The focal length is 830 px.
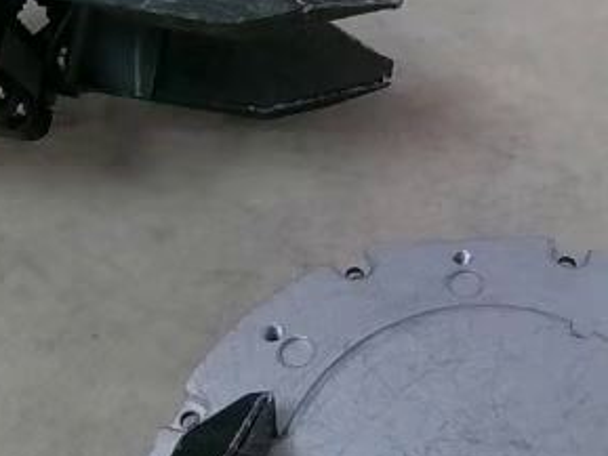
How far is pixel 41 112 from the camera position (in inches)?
6.70

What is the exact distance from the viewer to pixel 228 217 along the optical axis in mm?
172

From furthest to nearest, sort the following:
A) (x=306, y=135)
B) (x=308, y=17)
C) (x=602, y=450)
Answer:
(x=306, y=135), (x=308, y=17), (x=602, y=450)

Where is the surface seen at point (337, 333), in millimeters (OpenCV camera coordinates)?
(5, 15, 115)

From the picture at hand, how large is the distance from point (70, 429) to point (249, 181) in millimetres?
61

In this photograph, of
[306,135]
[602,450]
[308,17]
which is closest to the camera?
[602,450]

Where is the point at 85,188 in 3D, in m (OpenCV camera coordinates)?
(-0.046, -0.008, 0.182)

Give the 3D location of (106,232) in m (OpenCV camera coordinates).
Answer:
(-0.040, 0.001, 0.175)

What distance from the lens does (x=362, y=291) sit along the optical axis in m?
0.119

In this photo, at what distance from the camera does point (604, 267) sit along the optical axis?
11.6 centimetres

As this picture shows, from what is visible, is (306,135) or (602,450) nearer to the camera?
(602,450)

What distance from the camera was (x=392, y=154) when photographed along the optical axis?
0.177 m

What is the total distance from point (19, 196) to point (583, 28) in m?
0.135

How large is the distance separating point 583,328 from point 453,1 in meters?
0.122

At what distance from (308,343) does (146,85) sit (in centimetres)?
8.0

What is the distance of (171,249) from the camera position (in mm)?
170

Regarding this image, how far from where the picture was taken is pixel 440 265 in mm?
120

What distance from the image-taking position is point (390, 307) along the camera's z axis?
116 millimetres

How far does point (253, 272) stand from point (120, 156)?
4.4 centimetres

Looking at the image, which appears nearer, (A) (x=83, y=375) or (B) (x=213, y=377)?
(B) (x=213, y=377)

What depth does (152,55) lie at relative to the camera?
0.172m

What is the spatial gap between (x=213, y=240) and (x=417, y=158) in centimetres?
4.6

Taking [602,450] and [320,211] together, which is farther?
[320,211]
